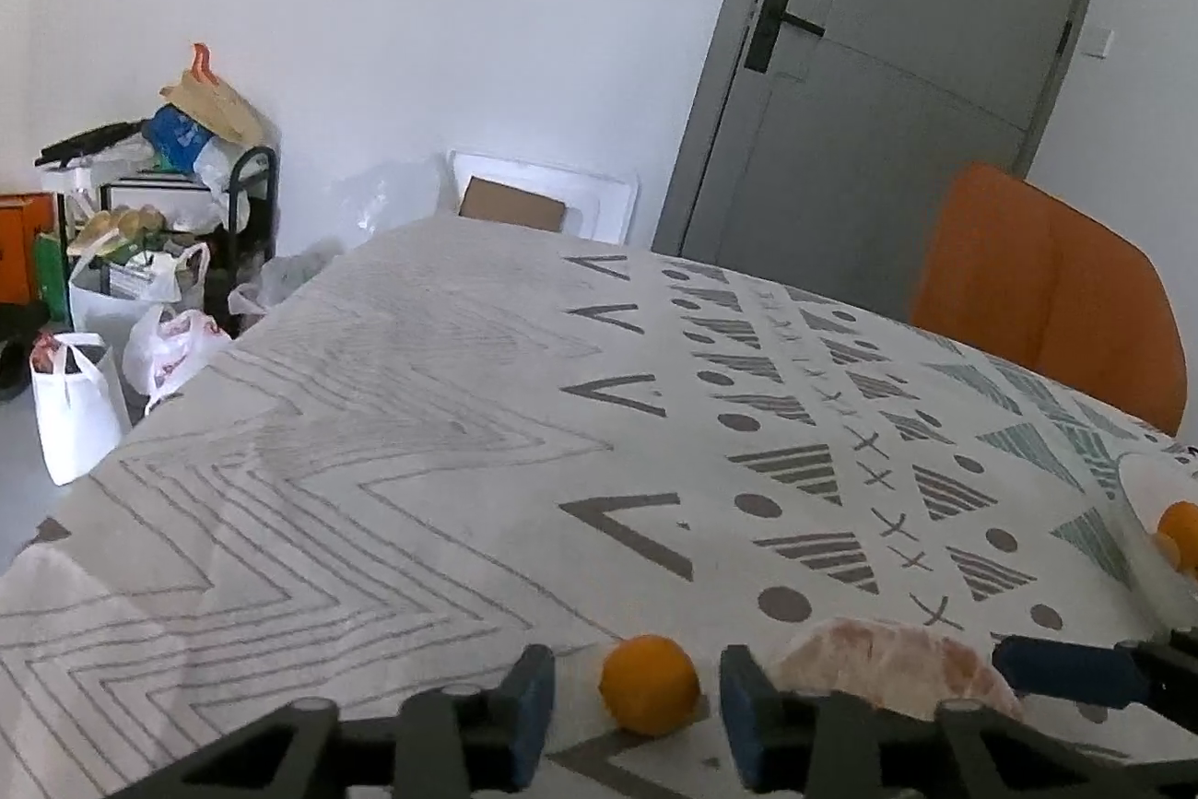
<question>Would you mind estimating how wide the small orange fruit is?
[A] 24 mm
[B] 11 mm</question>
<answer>A</answer>
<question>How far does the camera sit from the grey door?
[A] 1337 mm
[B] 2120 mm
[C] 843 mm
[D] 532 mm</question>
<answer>A</answer>
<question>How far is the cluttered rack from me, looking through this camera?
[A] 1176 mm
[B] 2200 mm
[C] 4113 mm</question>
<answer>A</answer>
